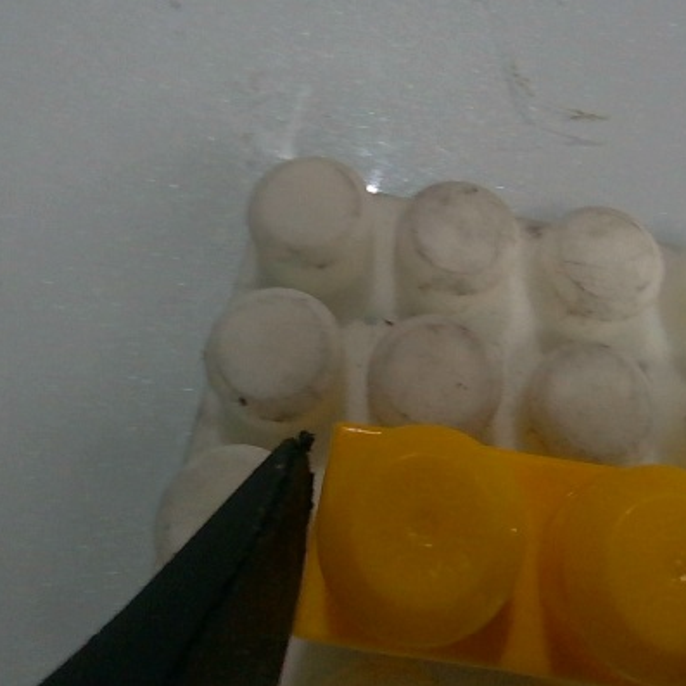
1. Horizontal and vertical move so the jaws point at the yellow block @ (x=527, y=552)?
Shift it 3mm right and 4mm down.
